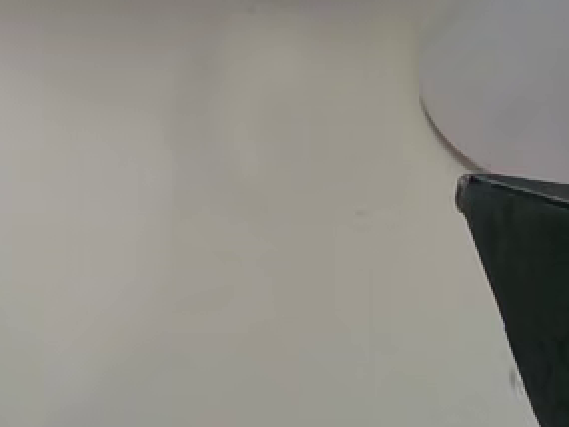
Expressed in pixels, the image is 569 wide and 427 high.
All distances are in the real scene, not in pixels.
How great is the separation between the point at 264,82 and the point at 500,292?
0.208 metres

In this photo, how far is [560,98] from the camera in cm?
26.5

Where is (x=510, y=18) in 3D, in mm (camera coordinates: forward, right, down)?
(263, 73, -64)

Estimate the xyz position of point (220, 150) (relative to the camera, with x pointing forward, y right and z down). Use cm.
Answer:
(27.9, -2.3, -2.2)

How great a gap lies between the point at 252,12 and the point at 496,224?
23.0 centimetres

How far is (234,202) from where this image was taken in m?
0.271

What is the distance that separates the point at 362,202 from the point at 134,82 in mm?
92

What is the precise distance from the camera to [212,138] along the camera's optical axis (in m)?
0.280

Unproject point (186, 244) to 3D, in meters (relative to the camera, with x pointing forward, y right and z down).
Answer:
(0.258, -0.032, 0.010)

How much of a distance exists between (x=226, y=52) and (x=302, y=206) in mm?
69

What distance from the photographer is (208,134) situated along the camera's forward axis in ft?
0.921

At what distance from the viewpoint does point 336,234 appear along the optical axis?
0.277 m

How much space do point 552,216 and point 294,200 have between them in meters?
0.192

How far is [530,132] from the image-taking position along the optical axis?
278 millimetres

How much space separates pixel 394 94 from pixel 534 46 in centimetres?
6.6

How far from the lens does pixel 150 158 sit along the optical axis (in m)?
0.269

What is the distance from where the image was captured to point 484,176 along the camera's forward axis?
106mm

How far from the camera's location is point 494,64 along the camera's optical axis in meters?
0.274
